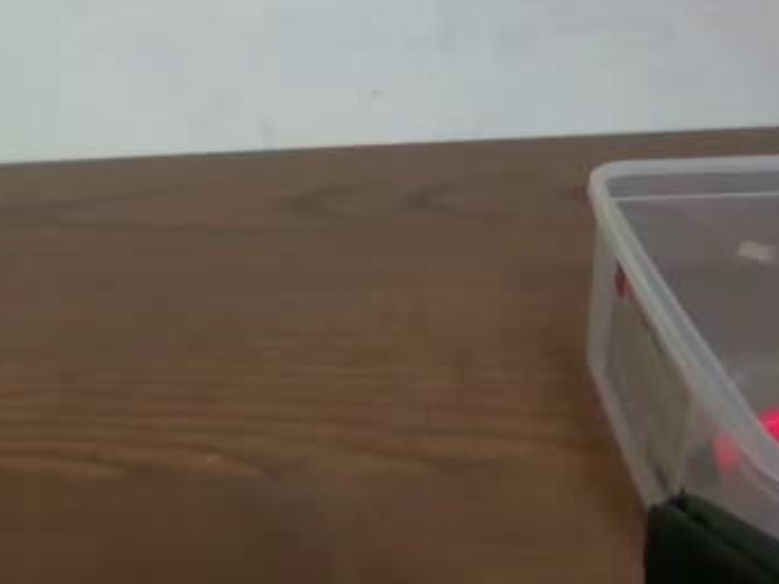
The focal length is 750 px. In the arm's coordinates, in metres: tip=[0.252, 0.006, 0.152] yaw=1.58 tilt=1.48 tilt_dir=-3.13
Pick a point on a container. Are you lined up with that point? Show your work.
Container: at (777, 256)
Spot straight below the gripper: below the picture
Offset right in the picture ≈ 0.217 m
Offset up in the picture ≈ 0.224 m
Picture right, in the arm's axes = (cos(yaw), sin(yaw)) = (cos(1.58), sin(1.58)) = (-0.009, 1.000)
Picture up, in the arm's axes = (-sin(yaw), cos(yaw)) = (-1.000, -0.009)
Move = offset right × picture right + offset up × picture up = 0.217 × (-0.009, 1.000) + 0.224 × (-1.000, -0.009) = (-0.226, 0.215) m
Target = tip + move = (0.252, 0.006) + (-0.226, 0.215) = (0.026, 0.221) m
Length of the move = √((-0.226)² + 0.215²) = 0.312 m
Lined up (within 0.02 m)? 0.312 ≥ 0.02, so no
